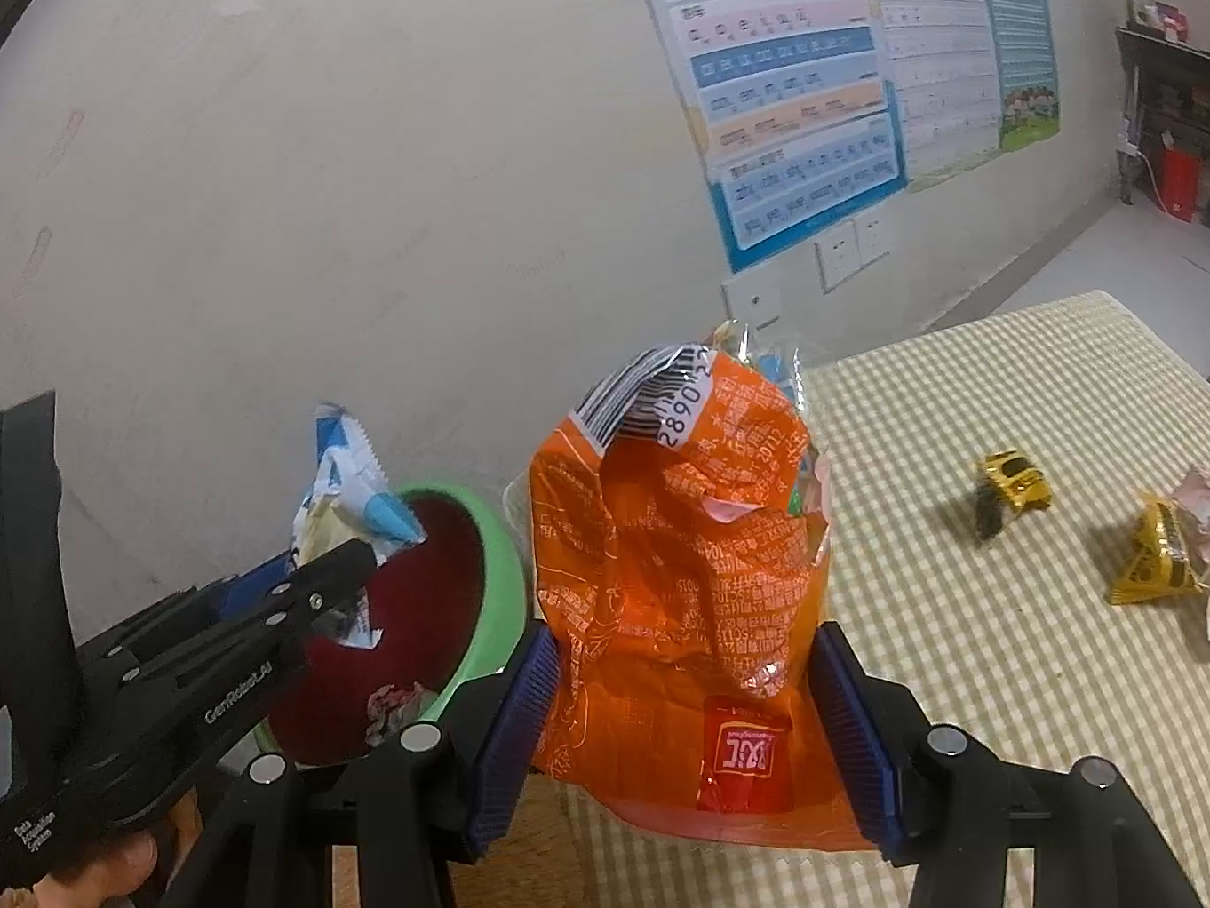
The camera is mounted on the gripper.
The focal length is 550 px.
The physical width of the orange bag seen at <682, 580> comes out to 6 cm.
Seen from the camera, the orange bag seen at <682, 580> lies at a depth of 10 cm.
